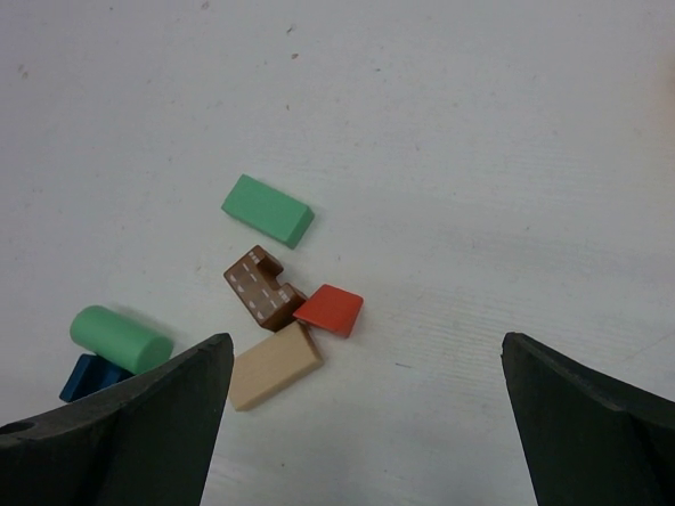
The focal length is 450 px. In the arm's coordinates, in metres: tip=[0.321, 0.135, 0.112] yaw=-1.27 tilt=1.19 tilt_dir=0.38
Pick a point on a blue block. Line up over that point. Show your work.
Blue block: pixel (92, 375)
Spot straight below the gripper: (413, 371)
Error right in the image ≈ -0.194 m
Error up in the image ≈ -0.001 m
Image right, in the arm's axes = (cos(yaw), sin(yaw)) = (cos(-1.27), sin(-1.27)) = (0.296, -0.955)
Image up, in the arm's axes = (-sin(yaw), cos(yaw)) = (0.955, 0.296)
Move = error right · image right + error up · image up = -0.194 · (0.296, -0.955) + (-0.001) · (0.955, 0.296) = (-0.058, 0.185) m
Target = tip + move = (0.321, 0.135) + (-0.058, 0.185) = (0.263, 0.320) m
Length of the move = √((-0.058)² + 0.185²) = 0.194 m
Lined up before the move (within 0.02 m)? 0.194 ≥ 0.02, so no
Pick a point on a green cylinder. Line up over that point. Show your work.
Green cylinder: pixel (115, 336)
Spot straight below the gripper: (413, 371)
Error right in the image ≈ -0.177 m
Error up in the image ≈ 0.021 m
Image right, in the arm's axes = (cos(yaw), sin(yaw)) = (cos(-1.27), sin(-1.27)) = (0.296, -0.955)
Image up, in the arm's axes = (-sin(yaw), cos(yaw)) = (0.955, 0.296)
Move = error right · image right + error up · image up = -0.177 · (0.296, -0.955) + 0.021 · (0.955, 0.296) = (-0.032, 0.175) m
Target = tip + move = (0.321, 0.135) + (-0.032, 0.175) = (0.289, 0.310) m
Length of the move = √((-0.032)² + 0.175²) = 0.178 m
Lined up before the move (within 0.02 m)? 0.178 ≥ 0.02, so no
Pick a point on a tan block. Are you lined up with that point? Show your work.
Tan block: pixel (287, 356)
Spot straight below the gripper: (413, 371)
Error right in the image ≈ -0.073 m
Error up in the image ≈ 0.010 m
Image right, in the arm's axes = (cos(yaw), sin(yaw)) = (cos(-1.27), sin(-1.27)) = (0.296, -0.955)
Image up, in the arm's axes = (-sin(yaw), cos(yaw)) = (0.955, 0.296)
Move = error right · image right + error up · image up = -0.073 · (0.296, -0.955) + 0.010 · (0.955, 0.296) = (-0.012, 0.073) m
Target = tip + move = (0.321, 0.135) + (-0.012, 0.073) = (0.309, 0.208) m
Length of the move = √((-0.012)² + 0.073²) = 0.074 m
Lined up (within 0.02 m)? 0.074 ≥ 0.02, so no
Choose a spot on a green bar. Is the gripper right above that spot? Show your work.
Green bar: pixel (254, 204)
Spot straight below the gripper: (413, 371)
Error right in the image ≈ -0.098 m
Error up in the image ≈ 0.109 m
Image right, in the arm's axes = (cos(yaw), sin(yaw)) = (cos(-1.27), sin(-1.27)) = (0.296, -0.955)
Image up, in the arm's axes = (-sin(yaw), cos(yaw)) = (0.955, 0.296)
Move = error right · image right + error up · image up = -0.098 · (0.296, -0.955) + 0.109 · (0.955, 0.296) = (0.075, 0.126) m
Target = tip + move = (0.321, 0.135) + (0.075, 0.126) = (0.396, 0.261) m
Length of the move = √(0.075² + 0.126²) = 0.147 m
Lined up (within 0.02 m)? 0.147 ≥ 0.02, so no
